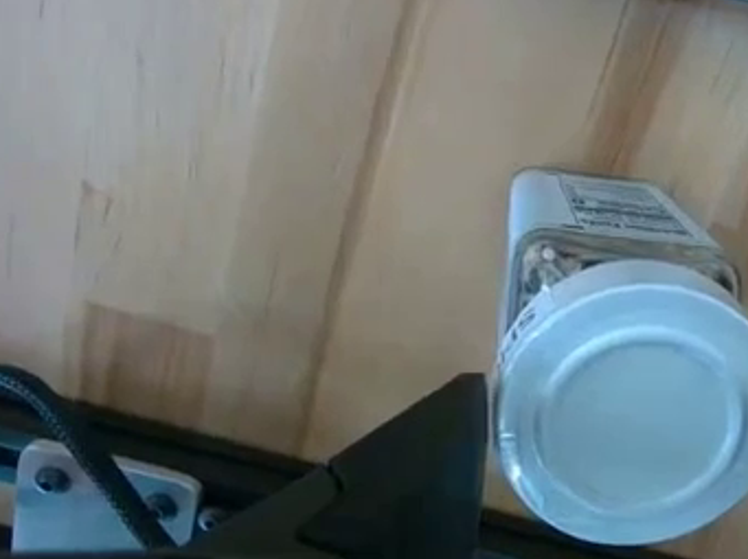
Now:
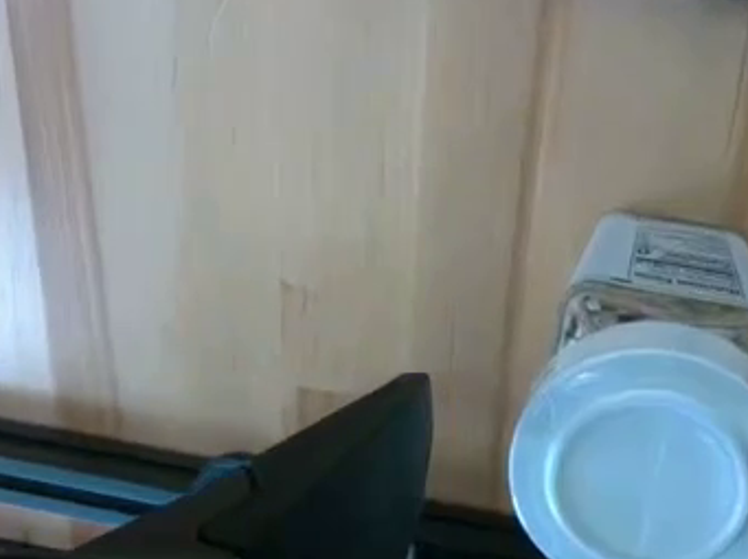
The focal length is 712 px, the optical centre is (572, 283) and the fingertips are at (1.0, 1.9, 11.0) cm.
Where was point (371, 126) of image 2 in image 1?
[214, 23]
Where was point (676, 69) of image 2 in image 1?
[549, 32]
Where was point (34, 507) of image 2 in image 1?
out of view
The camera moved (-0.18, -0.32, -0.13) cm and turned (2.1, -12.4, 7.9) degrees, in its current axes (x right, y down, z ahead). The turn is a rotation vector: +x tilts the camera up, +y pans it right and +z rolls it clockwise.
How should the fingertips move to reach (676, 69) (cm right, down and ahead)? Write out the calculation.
Same point in image 1: (549, 32)
Lens distortion: small
With the camera's turn undone = (549, 32) rotated by (-2.1, 12.4, -7.9) degrees = (671, 53)
Shift in y = 53 − 69 = -16 px
Pixels from centre = 53 − 283 = -230 px
Depth = (focal length × move down − pixels from centre × move ahead) ÷ shift = (712 × (-0.32) − (-230) × (-0.13)) ÷ (-16) = (-227.84 − 29.9) ÷ (-16) = -257.74 ÷ (-16) = 16.1 cm
Right of the camera = (x − centre x) × depth ÷ focal length = (676 − 572) × 16.1 ÷ 712 = 2.4 cm
Down from the camera = (y − centre y) × depth ÷ focal length = (69 − 283) × 16.1 ÷ 712 = -4.8 cm
From the fingertips = (right, down, depth) − fingertips = (2.4, -4.8, 16.1) − (1.0, 1.9, 11.0) = (1.4, -6.7, 5.1) cm
Between the fingers? no
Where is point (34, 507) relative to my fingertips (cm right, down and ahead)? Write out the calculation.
Same point in image 1: out of view, so can't triangulate
Depth ≈ 21.5 cm
Right of the camera ≈ -16.5 cm
Down from the camera ≈ 6.9 cm
From the fingertips = (right, down, depth) − fingertips = (-16.5, 6.9, 21.5) − (1.0, 1.9, 11.0) = (-17.5, 5.0, 10.5) cm
Between the fingers? no
